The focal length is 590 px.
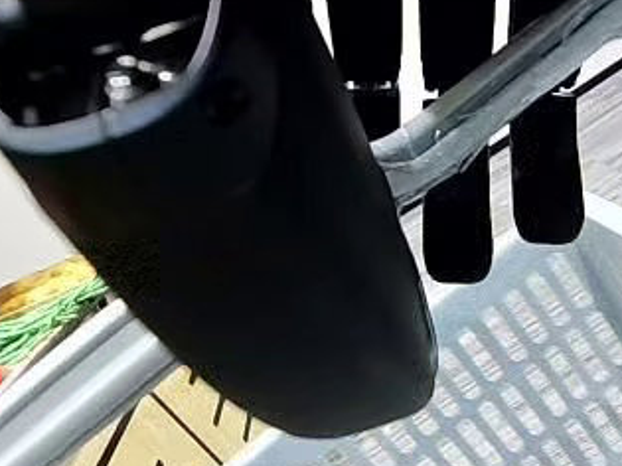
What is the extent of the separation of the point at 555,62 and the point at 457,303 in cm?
22.6

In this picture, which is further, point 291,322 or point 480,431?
point 480,431

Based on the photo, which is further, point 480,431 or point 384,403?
point 480,431

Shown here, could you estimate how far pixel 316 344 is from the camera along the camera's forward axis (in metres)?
0.070

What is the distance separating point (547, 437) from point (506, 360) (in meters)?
0.048

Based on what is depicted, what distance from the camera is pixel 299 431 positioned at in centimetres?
8.7

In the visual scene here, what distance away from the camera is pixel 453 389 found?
0.311 m

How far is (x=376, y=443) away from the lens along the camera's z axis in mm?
316

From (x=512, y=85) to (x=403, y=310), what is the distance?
1.76 inches

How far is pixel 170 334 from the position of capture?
0.066m

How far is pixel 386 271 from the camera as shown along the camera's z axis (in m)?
0.070

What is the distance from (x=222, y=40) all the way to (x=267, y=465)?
11.60 inches

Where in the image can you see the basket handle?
[571, 56]

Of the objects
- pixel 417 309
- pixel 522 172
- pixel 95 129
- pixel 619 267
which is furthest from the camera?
pixel 619 267

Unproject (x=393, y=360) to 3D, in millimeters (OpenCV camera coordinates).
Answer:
(11, 16, 78)

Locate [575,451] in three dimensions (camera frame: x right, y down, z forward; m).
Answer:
(0.140, 0.116, 0.314)

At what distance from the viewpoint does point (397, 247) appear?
71 mm

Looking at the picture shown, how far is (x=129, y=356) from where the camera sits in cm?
10.3
